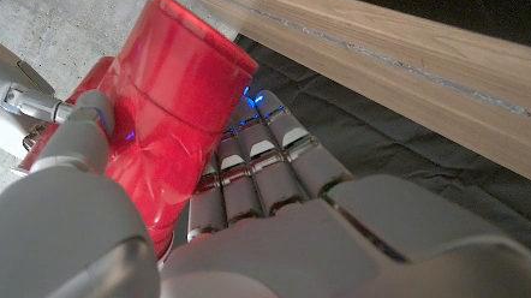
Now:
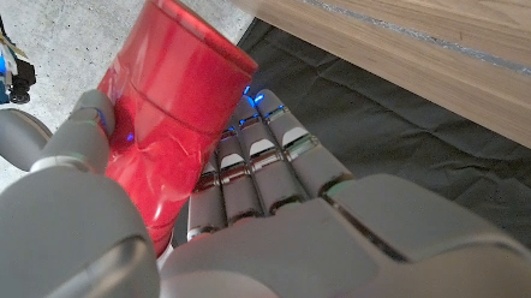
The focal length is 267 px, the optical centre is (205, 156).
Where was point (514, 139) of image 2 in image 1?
[475, 151]
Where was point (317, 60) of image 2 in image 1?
[299, 76]
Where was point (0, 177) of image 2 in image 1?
out of view
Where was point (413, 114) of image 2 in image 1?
[387, 127]
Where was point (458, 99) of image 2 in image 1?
[425, 114]
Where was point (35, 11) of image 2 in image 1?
[22, 28]
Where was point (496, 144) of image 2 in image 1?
[460, 155]
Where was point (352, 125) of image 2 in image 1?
[332, 137]
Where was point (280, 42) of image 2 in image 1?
[264, 58]
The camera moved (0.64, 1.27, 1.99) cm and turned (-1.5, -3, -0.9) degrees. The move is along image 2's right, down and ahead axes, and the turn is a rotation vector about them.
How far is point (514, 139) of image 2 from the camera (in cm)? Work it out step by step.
Same point in image 1: (475, 151)
Lens distortion: small
With the camera's turn undone = (475, 151) rotated by (1.5, 3, 0.9) degrees = (505, 148)
Parallax in x = 505 − 514 = -9 px, too small to triangulate
Depth ≈ 46.2 cm
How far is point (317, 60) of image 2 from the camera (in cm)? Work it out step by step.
Same point in image 1: (299, 76)
Lens distortion: small, but non-square pixels can throw off triangulation
Depth ≈ 75.9 cm
